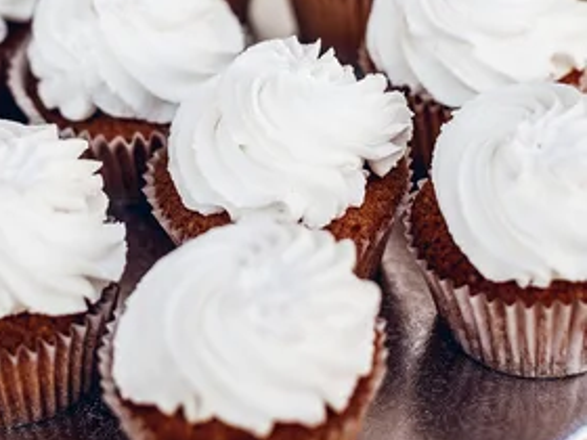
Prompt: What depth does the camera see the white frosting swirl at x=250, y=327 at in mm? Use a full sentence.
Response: The white frosting swirl at x=250, y=327 lies at roughly 606mm from the camera.

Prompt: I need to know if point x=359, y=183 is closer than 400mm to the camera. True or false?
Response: False

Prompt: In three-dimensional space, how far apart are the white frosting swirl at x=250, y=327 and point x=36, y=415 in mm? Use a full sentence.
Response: The white frosting swirl at x=250, y=327 and point x=36, y=415 sit about 92mm from each other.

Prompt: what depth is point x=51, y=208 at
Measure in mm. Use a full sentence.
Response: The camera is separated from point x=51, y=208 by 657mm.

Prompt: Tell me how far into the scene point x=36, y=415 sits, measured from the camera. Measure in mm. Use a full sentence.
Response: The camera depth at point x=36, y=415 is 672mm.

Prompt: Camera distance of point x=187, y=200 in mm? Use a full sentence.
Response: Measured from the camera, point x=187, y=200 is 678mm away.

